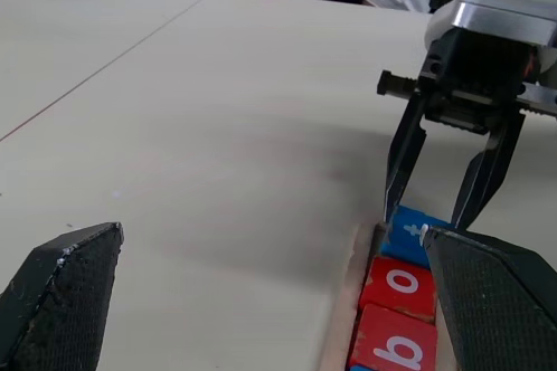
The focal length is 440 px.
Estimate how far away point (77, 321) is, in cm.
7.5
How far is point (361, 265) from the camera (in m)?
0.220
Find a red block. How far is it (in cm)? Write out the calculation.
Location: (395, 344)
Edges: (357, 333), (436, 358)
Size in the image = sqrt((436 - 357)**2 + (358 - 333)**2) = 83 px
Physical size ~ 3.2 cm
Depth = focal length * physical size / size in the image = 440 * 3.2 / 83 = 17.0 cm
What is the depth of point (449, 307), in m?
0.088
